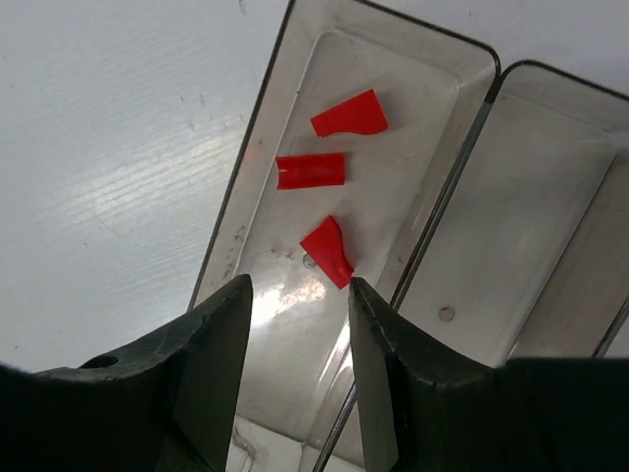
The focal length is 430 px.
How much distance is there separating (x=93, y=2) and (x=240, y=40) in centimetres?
8.1

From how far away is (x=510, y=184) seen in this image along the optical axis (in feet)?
0.698

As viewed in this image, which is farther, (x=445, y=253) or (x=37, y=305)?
(x=37, y=305)

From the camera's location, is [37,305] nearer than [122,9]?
No

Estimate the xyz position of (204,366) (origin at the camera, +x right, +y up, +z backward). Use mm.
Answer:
(-23, -27, -89)

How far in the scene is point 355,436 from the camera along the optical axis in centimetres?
25.4

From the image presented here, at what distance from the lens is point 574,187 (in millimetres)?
209

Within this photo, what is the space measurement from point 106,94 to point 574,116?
238 mm

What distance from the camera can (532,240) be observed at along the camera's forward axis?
0.713ft

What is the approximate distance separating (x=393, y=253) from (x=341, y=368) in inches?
2.92

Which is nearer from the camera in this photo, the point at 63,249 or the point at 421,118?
the point at 421,118

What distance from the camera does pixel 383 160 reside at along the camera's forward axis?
0.713ft

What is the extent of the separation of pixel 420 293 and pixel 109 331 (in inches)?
7.32

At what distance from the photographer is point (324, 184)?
0.696 feet

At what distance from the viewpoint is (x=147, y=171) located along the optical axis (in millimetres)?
233

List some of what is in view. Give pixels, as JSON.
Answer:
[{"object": "clear tray", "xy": [262, 138]}]

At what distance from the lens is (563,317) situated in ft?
0.736

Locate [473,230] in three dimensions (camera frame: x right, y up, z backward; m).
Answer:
(0.082, 0.003, -0.220)
